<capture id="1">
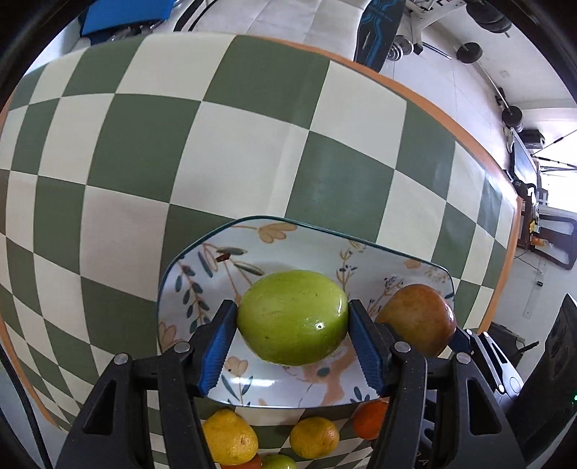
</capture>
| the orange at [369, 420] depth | 7.7 inches. |
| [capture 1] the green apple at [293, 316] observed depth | 4.0 inches. |
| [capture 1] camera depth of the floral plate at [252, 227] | 4.9 inches. |
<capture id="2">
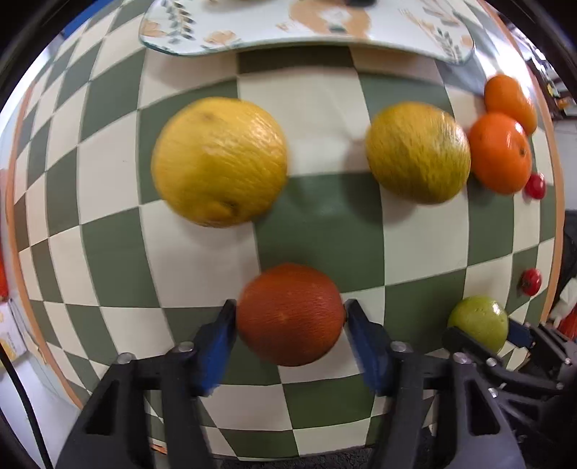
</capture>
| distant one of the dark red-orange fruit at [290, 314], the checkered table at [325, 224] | The checkered table. |
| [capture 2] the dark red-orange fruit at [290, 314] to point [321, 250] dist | 2.0 inches. |
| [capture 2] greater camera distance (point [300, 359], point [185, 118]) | Point [300, 359]. |
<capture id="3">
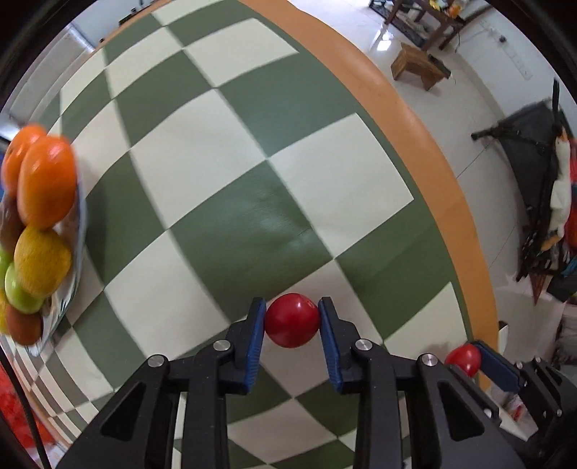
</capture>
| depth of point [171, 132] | 5.0 inches. |
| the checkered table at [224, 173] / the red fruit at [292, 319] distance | 3.8 inches. |
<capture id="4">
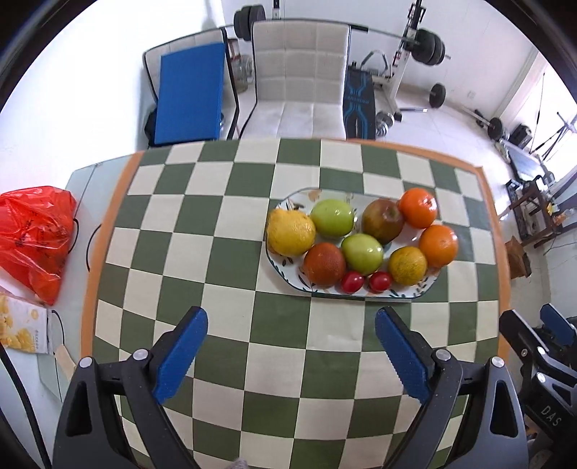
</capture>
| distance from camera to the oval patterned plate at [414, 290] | 11.2 inches. |
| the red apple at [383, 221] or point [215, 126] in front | The red apple at [383, 221]. |
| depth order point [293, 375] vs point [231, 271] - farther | Point [231, 271]. |
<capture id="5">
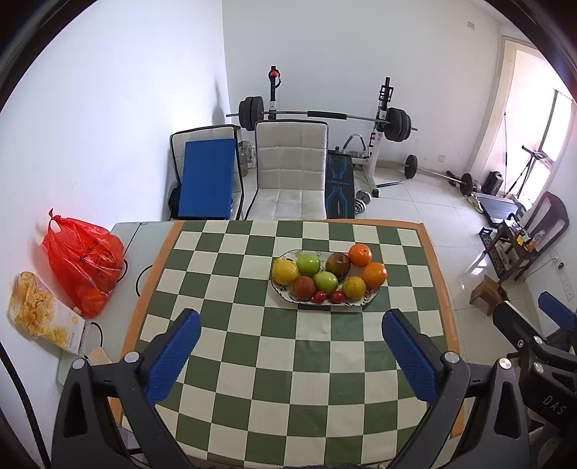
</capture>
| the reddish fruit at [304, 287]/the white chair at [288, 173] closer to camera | The reddish fruit. |
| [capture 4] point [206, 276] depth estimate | 12.5 inches. |
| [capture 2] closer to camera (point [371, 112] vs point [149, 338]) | Point [371, 112]. |
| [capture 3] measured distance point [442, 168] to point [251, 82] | 6.4 inches. |
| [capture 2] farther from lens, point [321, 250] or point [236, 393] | Point [236, 393]. |
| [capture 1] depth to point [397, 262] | 6.1 inches. |
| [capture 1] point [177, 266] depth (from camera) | 4.5 inches. |
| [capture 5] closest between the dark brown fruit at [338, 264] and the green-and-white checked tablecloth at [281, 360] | The green-and-white checked tablecloth. |
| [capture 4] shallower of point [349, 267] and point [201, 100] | Point [349, 267]. |
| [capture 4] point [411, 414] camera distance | 9.3 inches. |
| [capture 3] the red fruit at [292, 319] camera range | 4.4 inches. |
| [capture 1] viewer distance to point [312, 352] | 4.0 inches. |
